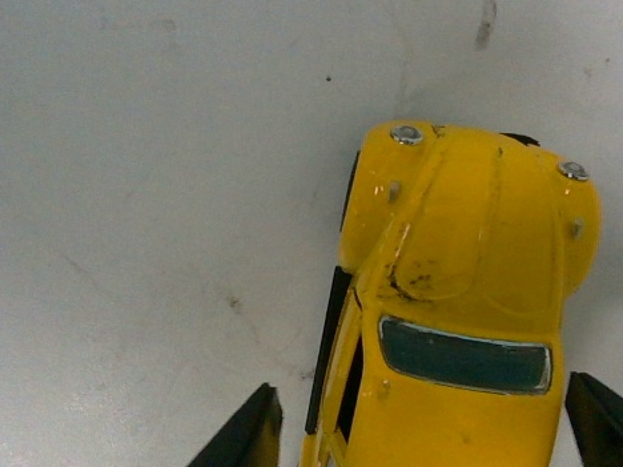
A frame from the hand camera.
What is the depth value of the spot at pixel 569,229? Use millimeters. Just the number.
89
What's the as-the-crow-flies distance from the yellow beetle toy seen at 463,280 to the spot at pixel 522,145? Use millimeters. Just the number.
28
At what distance from the camera does the yellow beetle toy seen at 463,280 appear? Use millimeters. Just the number.
85
What depth does the camera see the spot at pixel 382,31 at? Use millimeters. Just the number.
113
Let me know the depth of the spot at pixel 354,297. Use millimeters. Just the number.
94
